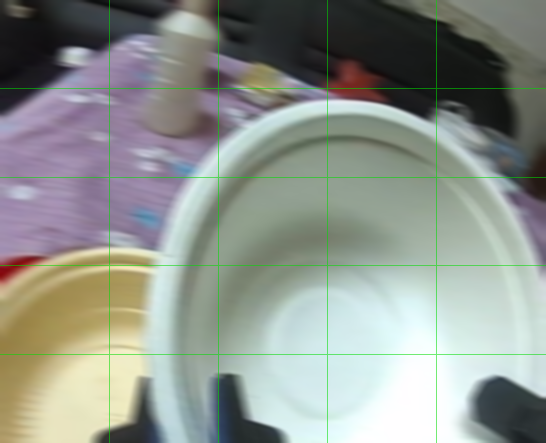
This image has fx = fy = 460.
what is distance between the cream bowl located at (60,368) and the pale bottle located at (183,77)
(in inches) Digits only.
13.7
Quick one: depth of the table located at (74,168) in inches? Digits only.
15.1
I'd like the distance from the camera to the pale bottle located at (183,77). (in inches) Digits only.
18.3
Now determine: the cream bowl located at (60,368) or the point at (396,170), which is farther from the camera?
cream bowl located at (60,368)
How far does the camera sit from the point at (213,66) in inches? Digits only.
27.3
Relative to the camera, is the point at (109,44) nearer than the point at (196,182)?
No.
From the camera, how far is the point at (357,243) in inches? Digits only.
7.0
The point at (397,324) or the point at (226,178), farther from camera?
point at (397,324)
